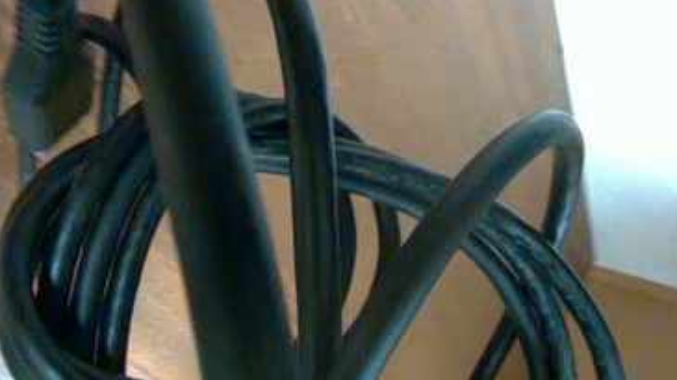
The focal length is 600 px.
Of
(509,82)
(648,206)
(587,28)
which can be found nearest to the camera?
(509,82)

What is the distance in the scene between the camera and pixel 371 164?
0.446ft

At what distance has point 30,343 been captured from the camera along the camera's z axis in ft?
0.417

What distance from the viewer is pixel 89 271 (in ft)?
0.443

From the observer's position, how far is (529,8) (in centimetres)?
57.2

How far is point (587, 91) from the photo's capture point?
680 millimetres

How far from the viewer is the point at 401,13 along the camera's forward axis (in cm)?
42.7

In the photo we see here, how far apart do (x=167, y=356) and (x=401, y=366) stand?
0.273m

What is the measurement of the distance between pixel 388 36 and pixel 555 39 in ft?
0.942

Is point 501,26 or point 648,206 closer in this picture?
point 501,26

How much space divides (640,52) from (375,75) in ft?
1.081

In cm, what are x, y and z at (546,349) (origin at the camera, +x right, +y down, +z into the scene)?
(4.8, 3.7, 13.7)

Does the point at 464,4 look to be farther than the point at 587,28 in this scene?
No

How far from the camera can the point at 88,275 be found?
0.135m

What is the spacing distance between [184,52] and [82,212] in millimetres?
78

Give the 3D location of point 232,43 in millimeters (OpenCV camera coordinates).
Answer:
(-56, -76, 323)

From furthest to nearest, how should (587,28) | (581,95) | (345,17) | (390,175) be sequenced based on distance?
(581,95) → (587,28) → (345,17) → (390,175)

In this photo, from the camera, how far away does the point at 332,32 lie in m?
0.379

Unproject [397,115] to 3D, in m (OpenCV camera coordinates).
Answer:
(0.043, -0.054, 0.451)

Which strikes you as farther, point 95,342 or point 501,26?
point 501,26

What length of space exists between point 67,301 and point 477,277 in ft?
1.764

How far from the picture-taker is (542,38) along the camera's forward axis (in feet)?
1.997

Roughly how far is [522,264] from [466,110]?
406 mm
